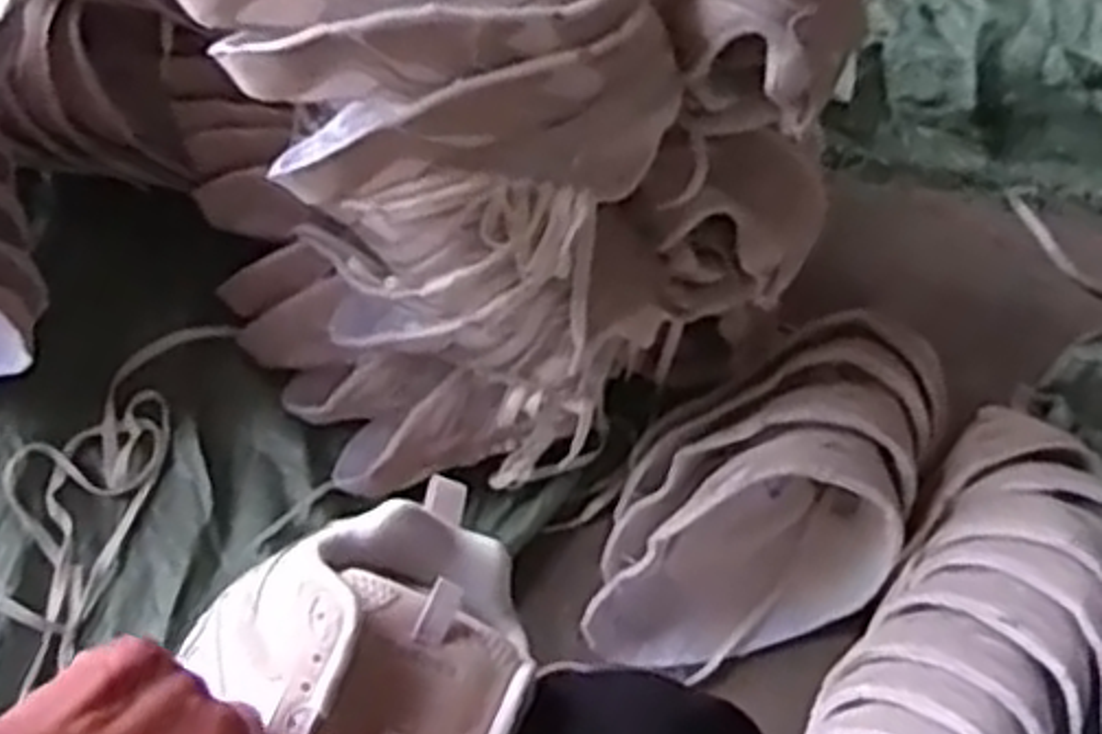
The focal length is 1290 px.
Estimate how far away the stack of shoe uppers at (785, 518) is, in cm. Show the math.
Opposite edges: (825, 320), (705, 678)
Actual span ≈ 27.0 cm
Span in pixels = √((825 - 705)² + (678 - 320)²) = 378 px
Depth = focal length · actual span / span in pixels = 1290 · 27.0 / 378 = 92.1 cm
